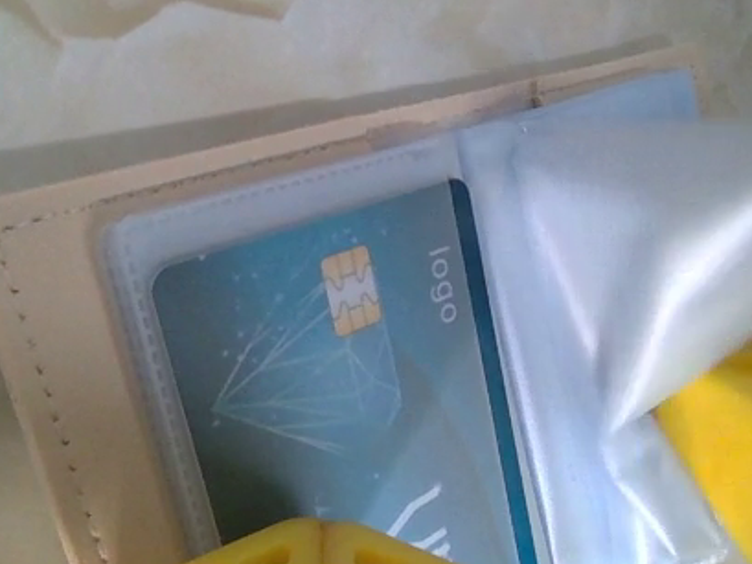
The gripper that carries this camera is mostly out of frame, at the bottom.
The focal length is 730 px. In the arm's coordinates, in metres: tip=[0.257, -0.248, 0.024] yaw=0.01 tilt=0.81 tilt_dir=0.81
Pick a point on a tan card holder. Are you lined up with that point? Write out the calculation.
Tan card holder: pixel (32, 327)
Spot straight below the gripper: (270, 540)
Gap right in the picture ≈ -0.034 m
Gap up in the picture ≈ 0.029 m
Picture right, in the arm's axes = (cos(yaw), sin(yaw)) = (cos(0.01), sin(0.01)) = (1.000, 0.010)
Picture up, in the arm's axes = (-sin(yaw), cos(yaw)) = (-0.010, 1.000)
Move = gap right × picture right + gap up × picture up = -0.034 × (1.000, 0.010) + 0.029 × (-0.010, 1.000) = (-0.034, 0.029) m
New position = tip + move = (0.257, -0.248) + (-0.034, 0.029) = (0.223, -0.219) m
Length of the move = √((-0.034)² + 0.029²) = 0.045 m
Lined up (within 0.02 m)? 0.045 ≥ 0.02, so no
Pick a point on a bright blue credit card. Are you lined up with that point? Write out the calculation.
Bright blue credit card: pixel (328, 383)
Spot straight below the gripper: (270, 540)
Gap right in the picture ≈ 0.005 m
Gap up in the picture ≈ 0.023 m
Picture right, in the arm's axes = (cos(yaw), sin(yaw)) = (cos(0.01), sin(0.01)) = (1.000, 0.010)
Picture up, in the arm's axes = (-sin(yaw), cos(yaw)) = (-0.010, 1.000)
Move = gap right × picture right + gap up × picture up = 0.005 × (1.000, 0.010) + 0.023 × (-0.010, 1.000) = (0.005, 0.023) m
New position = tip + move = (0.257, -0.248) + (0.005, 0.023) = (0.262, -0.225) m
Length of the move = √(0.005² + 0.023²) = 0.024 m
Lined up (within 0.02 m)? 0.024 ≥ 0.02, so no
